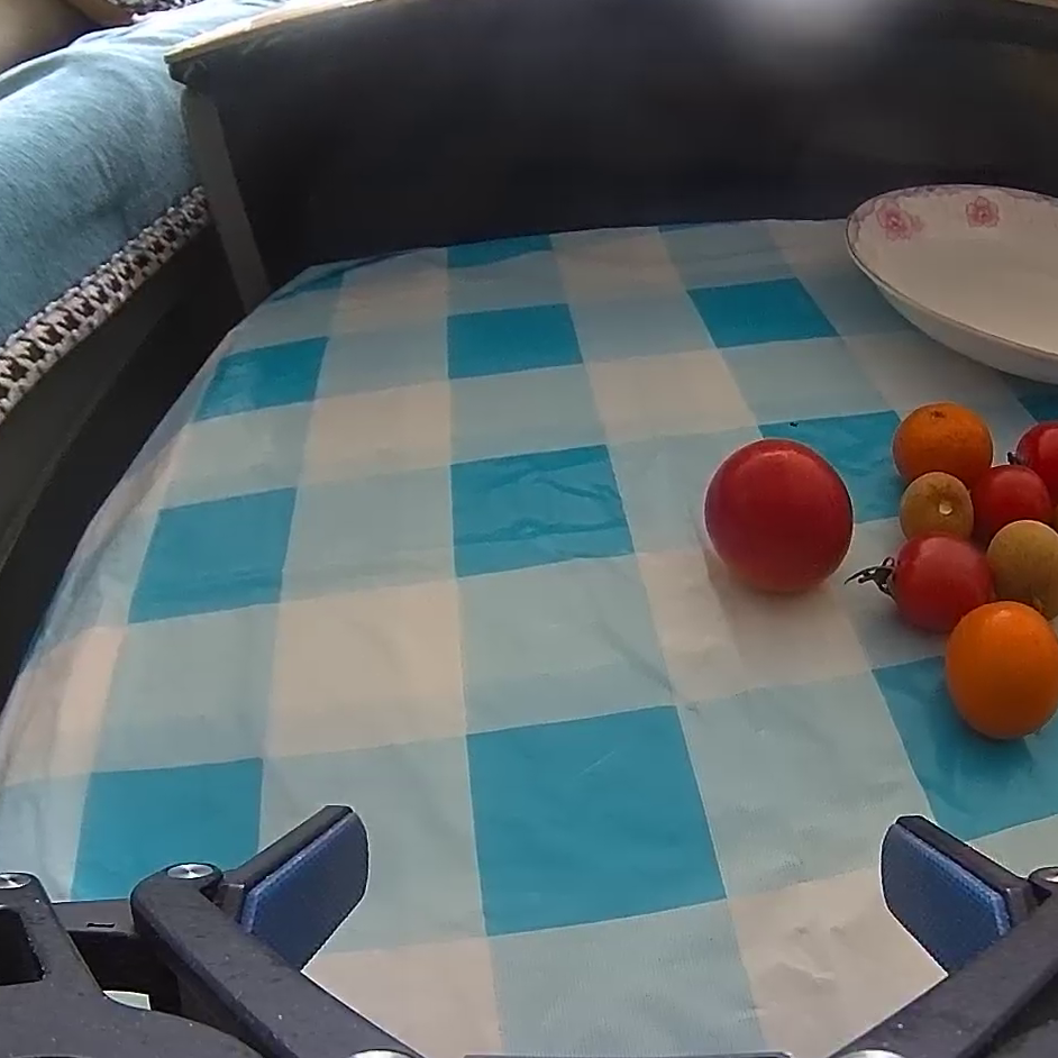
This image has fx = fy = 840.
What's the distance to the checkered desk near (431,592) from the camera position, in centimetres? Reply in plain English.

The depth of the checkered desk near (431,592) is 25.0 cm.

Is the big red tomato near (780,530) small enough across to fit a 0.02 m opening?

nope

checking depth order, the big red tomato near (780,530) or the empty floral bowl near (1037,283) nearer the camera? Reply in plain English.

Of the big red tomato near (780,530) and the empty floral bowl near (1037,283), the shallower in depth is the big red tomato.

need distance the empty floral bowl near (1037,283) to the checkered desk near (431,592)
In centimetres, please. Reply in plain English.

The distance of the empty floral bowl near (1037,283) from the checkered desk near (431,592) is about 32.2 cm.

